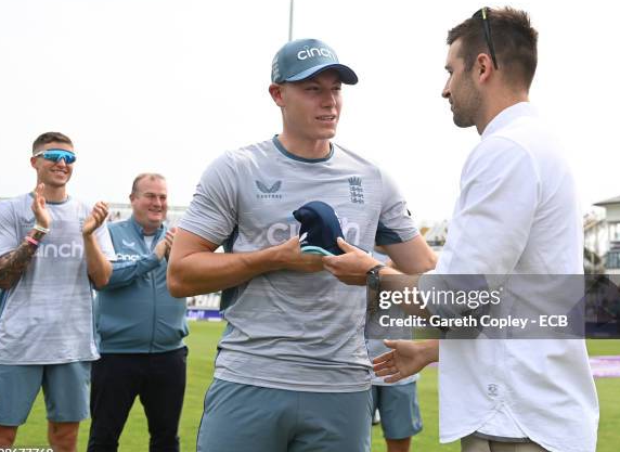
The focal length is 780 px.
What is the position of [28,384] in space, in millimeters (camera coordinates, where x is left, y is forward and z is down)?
(1982, 5514, 1115)

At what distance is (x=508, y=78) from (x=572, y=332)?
833 millimetres

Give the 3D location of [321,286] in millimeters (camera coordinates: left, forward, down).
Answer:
(-44, 3055, 237)

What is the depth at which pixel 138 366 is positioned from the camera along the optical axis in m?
6.01

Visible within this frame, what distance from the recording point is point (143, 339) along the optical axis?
19.8 feet

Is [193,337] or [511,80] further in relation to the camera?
[193,337]

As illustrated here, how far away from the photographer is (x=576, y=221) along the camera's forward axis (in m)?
2.41

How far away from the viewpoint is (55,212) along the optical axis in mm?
5824

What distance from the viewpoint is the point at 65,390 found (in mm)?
5566

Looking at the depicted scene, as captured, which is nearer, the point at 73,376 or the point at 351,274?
the point at 351,274

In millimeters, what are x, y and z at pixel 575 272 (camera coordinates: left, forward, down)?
(-806, 2388, 142)

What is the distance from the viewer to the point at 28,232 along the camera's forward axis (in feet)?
18.8

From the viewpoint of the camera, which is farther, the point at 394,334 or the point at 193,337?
the point at 193,337

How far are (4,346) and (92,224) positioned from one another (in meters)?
1.04

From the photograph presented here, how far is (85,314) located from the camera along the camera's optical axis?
5778 mm

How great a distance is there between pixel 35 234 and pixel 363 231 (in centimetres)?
316

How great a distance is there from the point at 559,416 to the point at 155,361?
425 centimetres

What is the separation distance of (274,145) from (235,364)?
908mm

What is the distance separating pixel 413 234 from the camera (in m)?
3.42

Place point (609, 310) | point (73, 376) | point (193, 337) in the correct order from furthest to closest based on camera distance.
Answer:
point (193, 337) → point (73, 376) → point (609, 310)

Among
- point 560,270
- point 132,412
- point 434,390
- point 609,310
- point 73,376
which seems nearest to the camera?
point 560,270

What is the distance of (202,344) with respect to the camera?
20.8 metres

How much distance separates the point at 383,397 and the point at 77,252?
8.46ft
